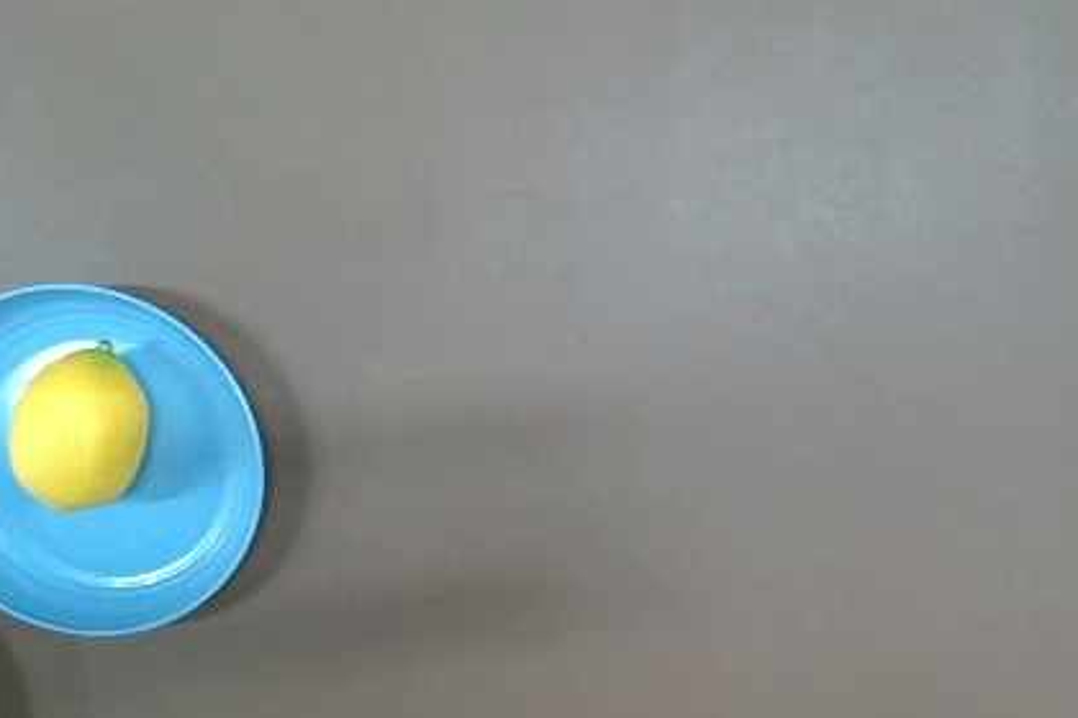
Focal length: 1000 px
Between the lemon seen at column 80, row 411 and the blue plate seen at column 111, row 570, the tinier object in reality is the lemon.
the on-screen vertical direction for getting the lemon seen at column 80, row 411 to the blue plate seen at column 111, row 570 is down
